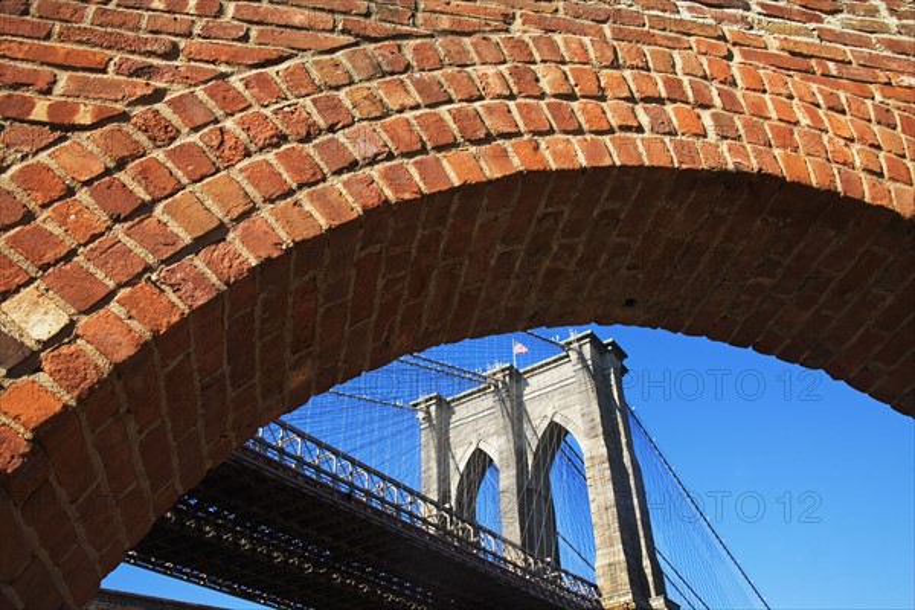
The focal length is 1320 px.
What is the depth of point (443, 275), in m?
2.205
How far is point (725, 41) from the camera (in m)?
2.260
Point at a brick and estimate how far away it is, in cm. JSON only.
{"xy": [118, 40], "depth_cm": 214.5}
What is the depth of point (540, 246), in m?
2.223
